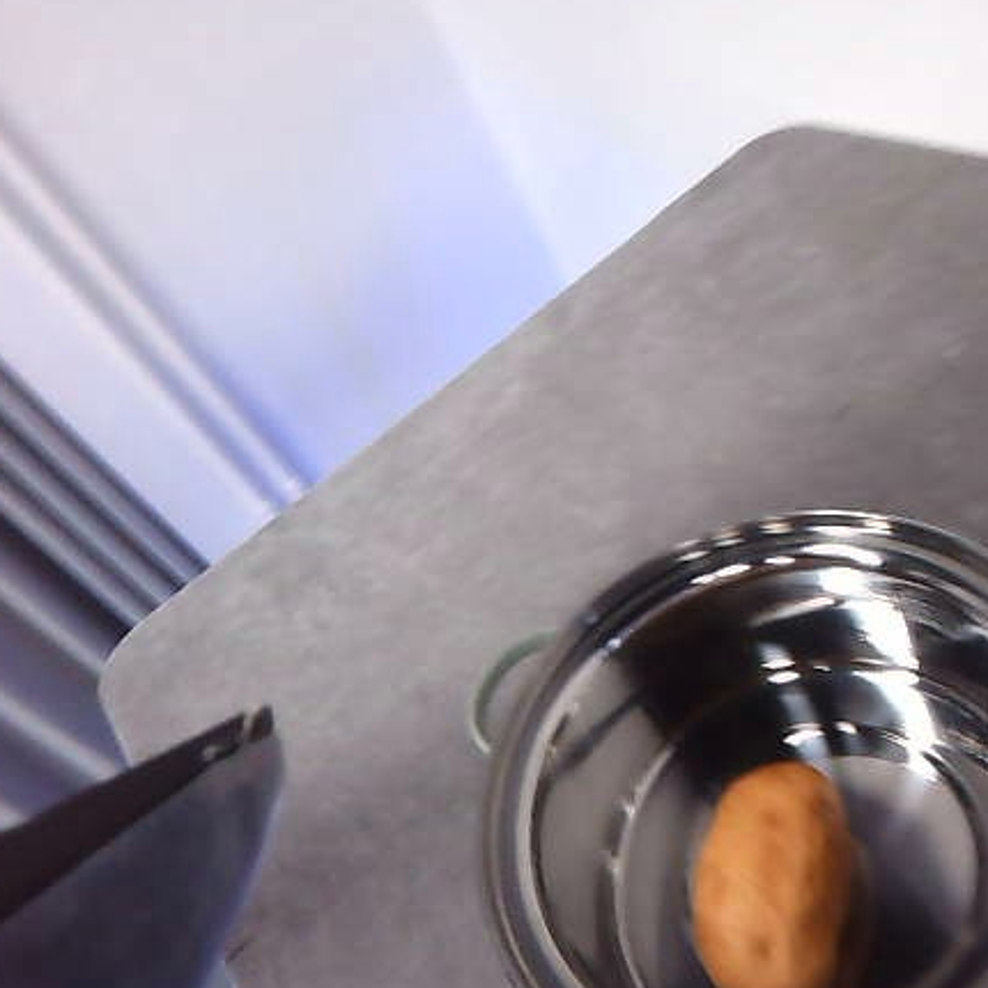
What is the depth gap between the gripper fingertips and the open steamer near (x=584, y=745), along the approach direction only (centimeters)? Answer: 27.5 cm.
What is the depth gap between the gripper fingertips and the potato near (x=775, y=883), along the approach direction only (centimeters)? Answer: 19.5 cm.
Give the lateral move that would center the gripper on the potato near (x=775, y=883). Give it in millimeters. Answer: 48 mm right.
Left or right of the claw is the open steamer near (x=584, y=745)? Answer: Left.
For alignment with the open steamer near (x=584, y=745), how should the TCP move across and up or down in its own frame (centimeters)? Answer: 2.7 cm left, 17.9 cm down.
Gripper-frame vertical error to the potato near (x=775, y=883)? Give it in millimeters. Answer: 186 mm down.
